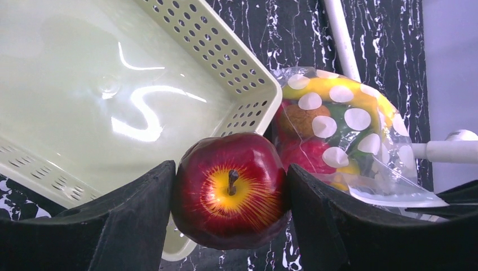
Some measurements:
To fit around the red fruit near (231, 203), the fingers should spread 6.1 centimetres.
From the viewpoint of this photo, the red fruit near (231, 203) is 12.4 centimetres away.
